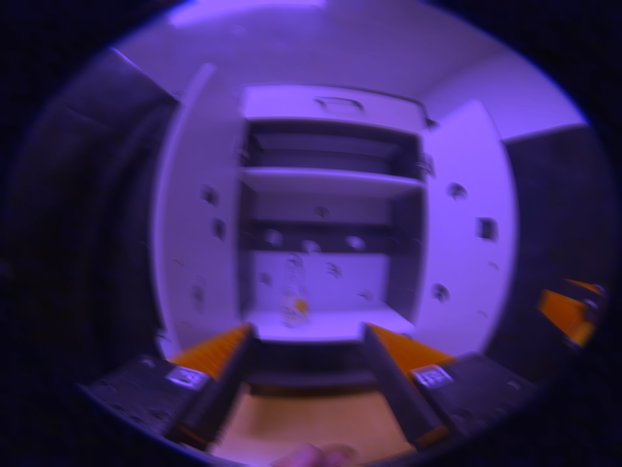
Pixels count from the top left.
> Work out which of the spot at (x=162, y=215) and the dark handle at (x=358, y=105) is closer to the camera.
The spot at (x=162, y=215).
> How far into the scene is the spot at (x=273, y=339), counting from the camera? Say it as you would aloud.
Forty-three centimetres.
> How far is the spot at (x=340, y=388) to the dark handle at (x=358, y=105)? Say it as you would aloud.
One hundred one centimetres.
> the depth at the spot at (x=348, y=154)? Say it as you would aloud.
Seventy centimetres.
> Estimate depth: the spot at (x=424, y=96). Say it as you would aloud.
One hundred sixty-four centimetres.
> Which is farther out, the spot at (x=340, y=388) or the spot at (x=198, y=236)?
The spot at (x=340, y=388).
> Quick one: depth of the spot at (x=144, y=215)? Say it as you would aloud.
Sixty centimetres.
